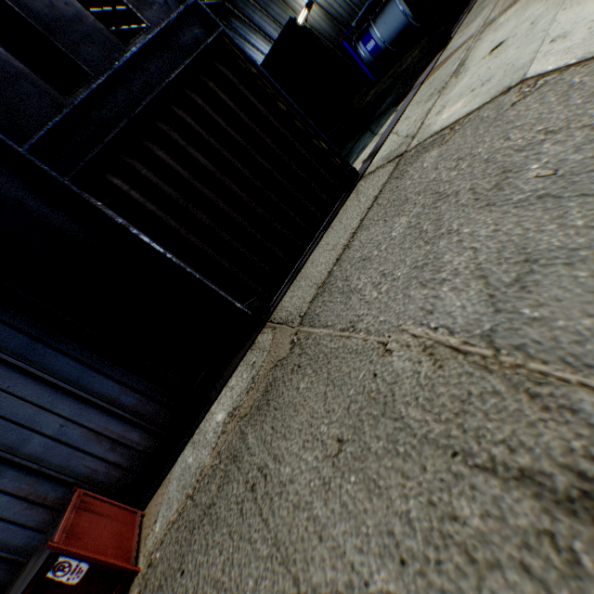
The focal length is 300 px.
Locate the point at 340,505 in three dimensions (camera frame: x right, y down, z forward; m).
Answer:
(0.34, 1.65, 2.35)

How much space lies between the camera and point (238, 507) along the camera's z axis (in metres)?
3.33

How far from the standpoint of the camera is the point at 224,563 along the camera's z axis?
2951mm

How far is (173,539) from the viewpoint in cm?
397

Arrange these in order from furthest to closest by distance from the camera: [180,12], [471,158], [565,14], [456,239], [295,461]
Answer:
1. [180,12]
2. [565,14]
3. [471,158]
4. [456,239]
5. [295,461]

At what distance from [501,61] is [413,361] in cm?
595

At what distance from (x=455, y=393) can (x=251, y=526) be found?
7.92ft

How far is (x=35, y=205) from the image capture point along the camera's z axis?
5457mm

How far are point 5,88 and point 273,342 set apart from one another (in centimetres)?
606

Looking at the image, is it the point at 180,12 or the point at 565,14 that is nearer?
the point at 565,14

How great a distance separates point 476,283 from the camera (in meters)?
2.82

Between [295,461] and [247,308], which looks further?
[247,308]

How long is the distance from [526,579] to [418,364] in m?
1.43

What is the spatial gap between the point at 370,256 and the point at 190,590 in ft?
14.9

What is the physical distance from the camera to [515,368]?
7.22 feet

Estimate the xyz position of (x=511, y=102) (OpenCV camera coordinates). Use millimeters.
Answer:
(2964, -2683, 4098)

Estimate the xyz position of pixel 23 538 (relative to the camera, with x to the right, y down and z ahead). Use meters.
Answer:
(-4.52, 4.00, 4.91)

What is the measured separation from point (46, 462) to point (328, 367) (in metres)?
5.24

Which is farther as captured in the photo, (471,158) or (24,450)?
(24,450)

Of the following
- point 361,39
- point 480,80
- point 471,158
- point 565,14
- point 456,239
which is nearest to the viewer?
point 456,239

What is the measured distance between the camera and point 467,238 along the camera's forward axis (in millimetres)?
3201

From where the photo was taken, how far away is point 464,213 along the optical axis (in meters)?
3.45

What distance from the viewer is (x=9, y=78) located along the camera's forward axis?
4844 millimetres
